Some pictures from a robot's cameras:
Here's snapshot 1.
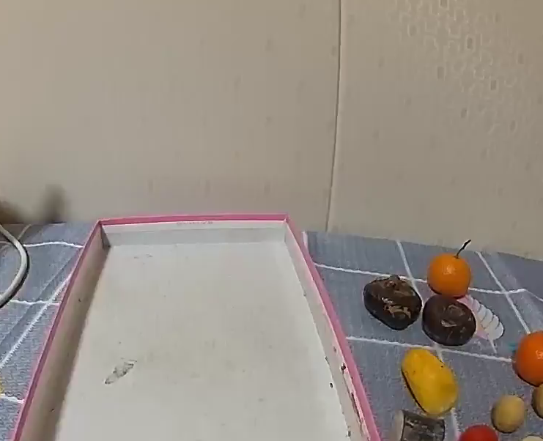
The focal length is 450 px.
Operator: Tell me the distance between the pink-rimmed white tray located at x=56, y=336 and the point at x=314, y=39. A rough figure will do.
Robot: About 35 cm
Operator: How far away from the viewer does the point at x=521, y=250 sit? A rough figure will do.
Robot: About 49 cm
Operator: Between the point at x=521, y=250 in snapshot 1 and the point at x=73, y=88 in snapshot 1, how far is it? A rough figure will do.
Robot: About 53 cm
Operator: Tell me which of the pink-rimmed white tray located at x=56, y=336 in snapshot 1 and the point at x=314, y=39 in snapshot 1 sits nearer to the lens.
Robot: The pink-rimmed white tray located at x=56, y=336 in snapshot 1
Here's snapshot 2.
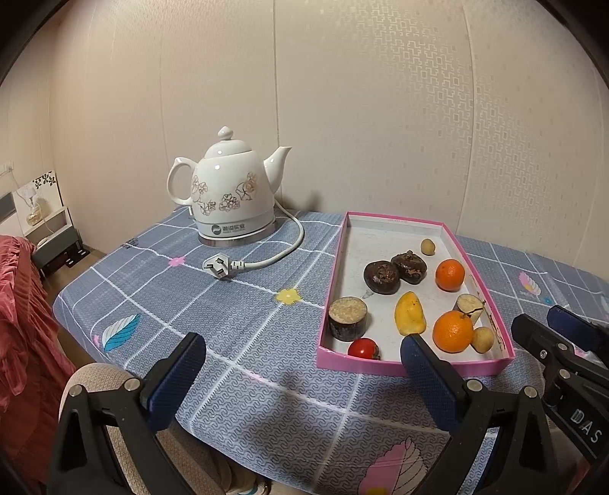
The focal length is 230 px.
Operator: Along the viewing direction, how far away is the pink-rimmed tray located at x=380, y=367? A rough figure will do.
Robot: About 15 cm
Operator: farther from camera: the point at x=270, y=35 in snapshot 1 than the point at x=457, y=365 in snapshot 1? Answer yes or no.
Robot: Yes
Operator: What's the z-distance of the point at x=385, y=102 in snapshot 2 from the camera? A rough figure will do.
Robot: About 34 cm
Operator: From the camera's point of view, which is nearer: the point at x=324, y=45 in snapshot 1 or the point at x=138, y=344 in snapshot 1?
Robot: The point at x=138, y=344 in snapshot 1
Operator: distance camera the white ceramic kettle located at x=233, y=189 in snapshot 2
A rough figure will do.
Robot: About 32 cm
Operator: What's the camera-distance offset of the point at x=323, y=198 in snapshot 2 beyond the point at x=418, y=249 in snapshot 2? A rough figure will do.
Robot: About 14 cm
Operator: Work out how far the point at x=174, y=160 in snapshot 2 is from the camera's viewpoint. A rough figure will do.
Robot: About 53 cm
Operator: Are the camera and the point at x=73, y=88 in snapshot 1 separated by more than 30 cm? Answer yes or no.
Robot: Yes
